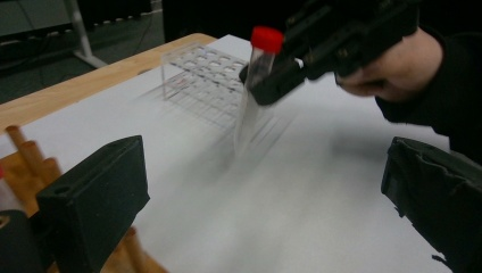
How broad is the red cap at x=266, y=36?
Answer:
2.1 cm
